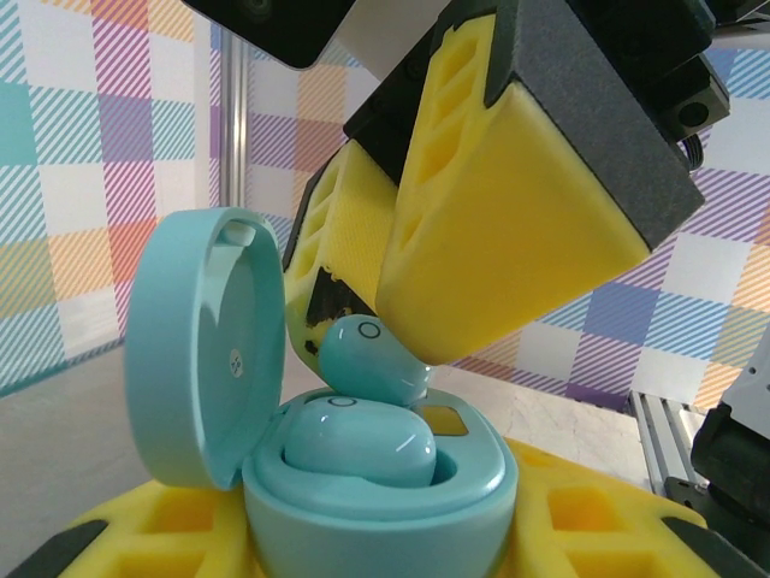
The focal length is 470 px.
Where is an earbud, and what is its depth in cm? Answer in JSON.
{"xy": [375, 442], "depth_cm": 5.9}
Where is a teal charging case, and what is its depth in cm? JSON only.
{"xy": [317, 536], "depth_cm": 5.1}
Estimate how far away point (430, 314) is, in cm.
7.1
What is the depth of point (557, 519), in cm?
6.5
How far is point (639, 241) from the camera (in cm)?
6.8
